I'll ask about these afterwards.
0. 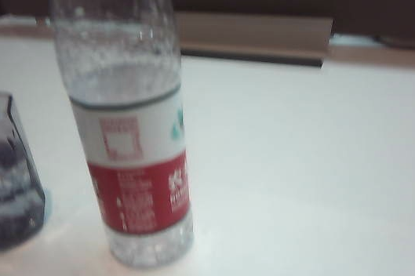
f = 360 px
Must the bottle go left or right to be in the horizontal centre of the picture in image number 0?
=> right
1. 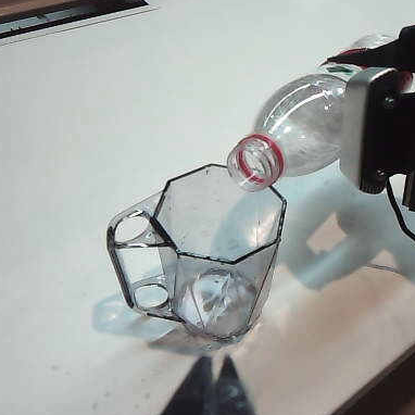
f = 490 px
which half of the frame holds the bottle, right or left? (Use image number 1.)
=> right
